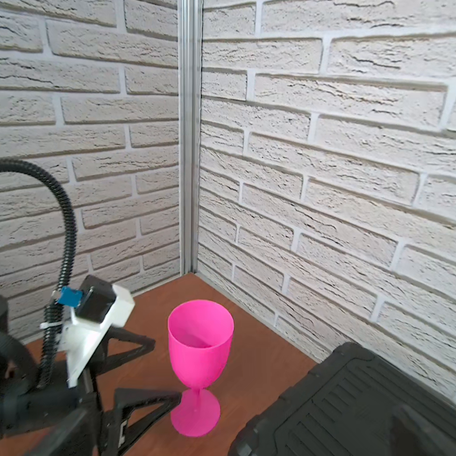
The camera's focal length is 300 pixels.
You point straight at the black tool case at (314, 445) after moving 8.3 cm right and 25.3 cm down.
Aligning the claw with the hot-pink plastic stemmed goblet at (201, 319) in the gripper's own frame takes 6.1 cm left and 18.1 cm down.
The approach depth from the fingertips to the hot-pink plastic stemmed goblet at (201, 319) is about 28.2 cm.
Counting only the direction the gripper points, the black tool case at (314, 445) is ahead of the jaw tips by 15.7 cm.
